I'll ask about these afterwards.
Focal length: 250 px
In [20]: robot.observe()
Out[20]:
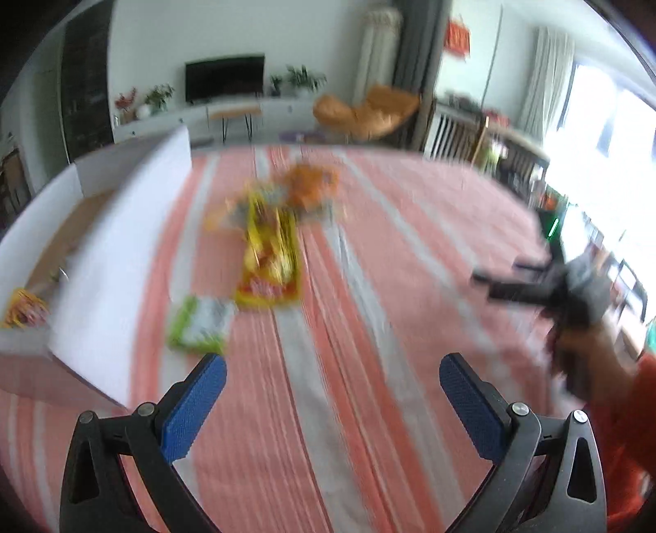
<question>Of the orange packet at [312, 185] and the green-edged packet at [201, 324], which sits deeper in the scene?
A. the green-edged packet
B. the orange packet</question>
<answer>B. the orange packet</answer>
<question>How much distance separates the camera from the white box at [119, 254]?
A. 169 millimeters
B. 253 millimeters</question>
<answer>A. 169 millimeters</answer>
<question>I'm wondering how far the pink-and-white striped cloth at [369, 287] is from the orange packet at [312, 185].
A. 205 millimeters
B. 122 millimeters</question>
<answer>A. 205 millimeters</answer>
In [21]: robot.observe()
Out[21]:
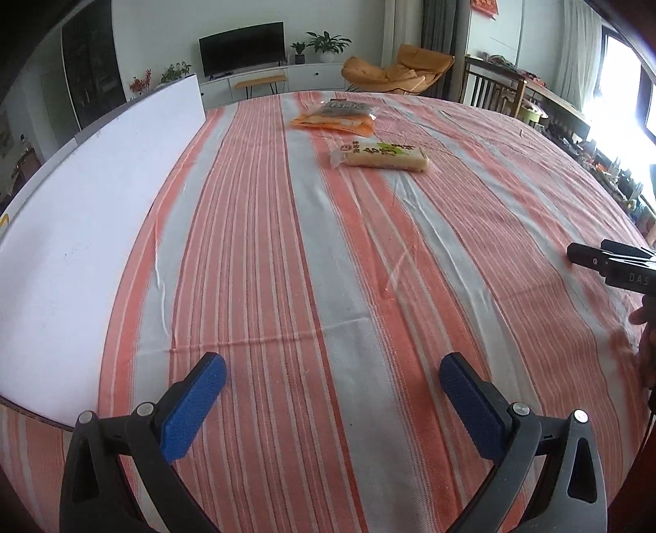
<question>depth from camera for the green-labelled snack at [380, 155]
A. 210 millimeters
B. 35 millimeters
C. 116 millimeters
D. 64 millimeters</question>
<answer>A. 210 millimeters</answer>
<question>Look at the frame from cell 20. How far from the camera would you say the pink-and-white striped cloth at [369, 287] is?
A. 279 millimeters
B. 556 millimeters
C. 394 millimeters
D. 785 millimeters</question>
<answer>A. 279 millimeters</answer>
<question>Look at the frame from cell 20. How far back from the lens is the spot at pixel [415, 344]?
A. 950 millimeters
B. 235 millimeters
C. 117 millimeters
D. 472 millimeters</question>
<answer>B. 235 millimeters</answer>
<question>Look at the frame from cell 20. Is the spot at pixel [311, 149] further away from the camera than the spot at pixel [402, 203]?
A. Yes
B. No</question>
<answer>A. Yes</answer>
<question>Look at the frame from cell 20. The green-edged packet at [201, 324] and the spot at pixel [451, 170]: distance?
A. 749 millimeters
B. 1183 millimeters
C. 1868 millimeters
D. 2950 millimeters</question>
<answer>A. 749 millimeters</answer>
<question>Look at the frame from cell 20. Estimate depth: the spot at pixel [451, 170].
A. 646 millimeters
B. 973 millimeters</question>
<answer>A. 646 millimeters</answer>
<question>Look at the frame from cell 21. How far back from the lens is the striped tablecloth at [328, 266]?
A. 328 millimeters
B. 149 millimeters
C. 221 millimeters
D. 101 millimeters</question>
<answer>B. 149 millimeters</answer>
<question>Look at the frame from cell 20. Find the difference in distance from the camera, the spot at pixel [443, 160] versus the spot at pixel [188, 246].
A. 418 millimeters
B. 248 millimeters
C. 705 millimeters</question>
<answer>A. 418 millimeters</answer>
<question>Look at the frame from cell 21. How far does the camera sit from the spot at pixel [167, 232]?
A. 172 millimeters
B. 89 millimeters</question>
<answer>A. 172 millimeters</answer>
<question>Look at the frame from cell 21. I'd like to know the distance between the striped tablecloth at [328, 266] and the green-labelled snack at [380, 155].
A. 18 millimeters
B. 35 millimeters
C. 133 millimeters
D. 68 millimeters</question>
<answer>C. 133 millimeters</answer>
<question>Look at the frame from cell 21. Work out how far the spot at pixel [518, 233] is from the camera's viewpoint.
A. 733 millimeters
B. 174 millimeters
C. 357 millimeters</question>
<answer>B. 174 millimeters</answer>
